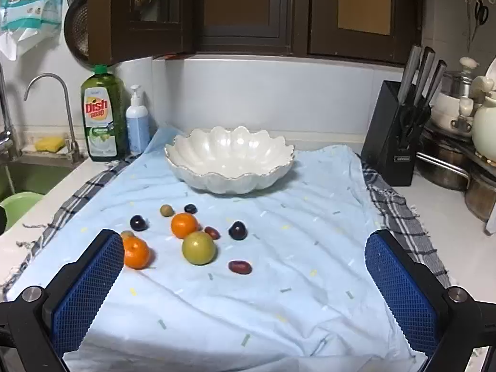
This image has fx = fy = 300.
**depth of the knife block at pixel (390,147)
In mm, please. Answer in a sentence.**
The camera sees the knife block at pixel (390,147) at a depth of 608mm.

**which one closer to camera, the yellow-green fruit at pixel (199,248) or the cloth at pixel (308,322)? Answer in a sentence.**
Of the yellow-green fruit at pixel (199,248) and the cloth at pixel (308,322), the shallower in depth is the cloth.

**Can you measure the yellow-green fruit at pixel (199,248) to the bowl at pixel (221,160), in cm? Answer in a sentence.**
The distance of the yellow-green fruit at pixel (199,248) from the bowl at pixel (221,160) is about 35.5cm.

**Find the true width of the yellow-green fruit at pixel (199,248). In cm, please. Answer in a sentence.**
Edge to edge, the yellow-green fruit at pixel (199,248) spans 4.9cm.

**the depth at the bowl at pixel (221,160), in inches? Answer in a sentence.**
The bowl at pixel (221,160) appears at a camera distance of 28.7in.

